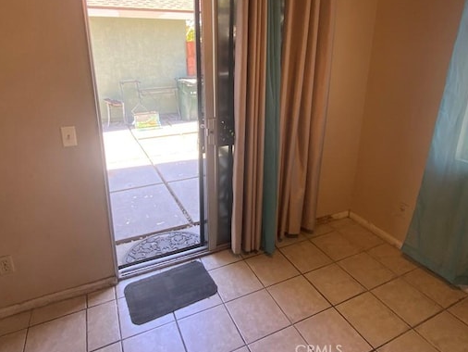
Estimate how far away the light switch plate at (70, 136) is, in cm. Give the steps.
Edges: (69, 125), (69, 147)
Physical span: about 11.5 cm
Apparent span = 147 - 125 = 22 px
Focal length: about 280 px
Depth = focal length * physical span / apparent span = 280 * 11.5 / 22 = 146.4 cm
